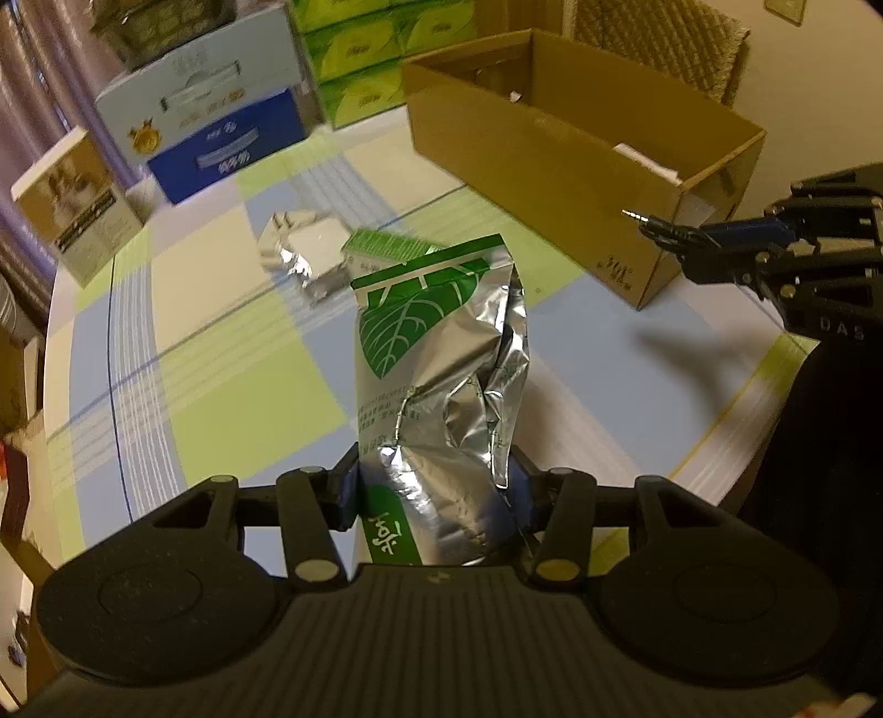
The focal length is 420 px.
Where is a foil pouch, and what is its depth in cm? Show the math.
Position in the image: (442, 322)
Endpoints: (357, 404), (520, 398)
Size in the image = sqrt((520 - 357)^2 + (404 - 398)^2) = 163 px
Real size ≈ 5.9 cm
Distance = focal length * real size / size in the image = 420 * 5.9 / 163 = 15.2 cm
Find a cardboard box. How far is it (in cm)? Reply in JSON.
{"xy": [528, 113], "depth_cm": 28.0}
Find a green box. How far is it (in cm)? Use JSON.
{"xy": [345, 48], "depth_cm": 41.2}
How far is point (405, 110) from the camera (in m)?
0.515
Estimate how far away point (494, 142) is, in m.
0.339
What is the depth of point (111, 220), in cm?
37.5
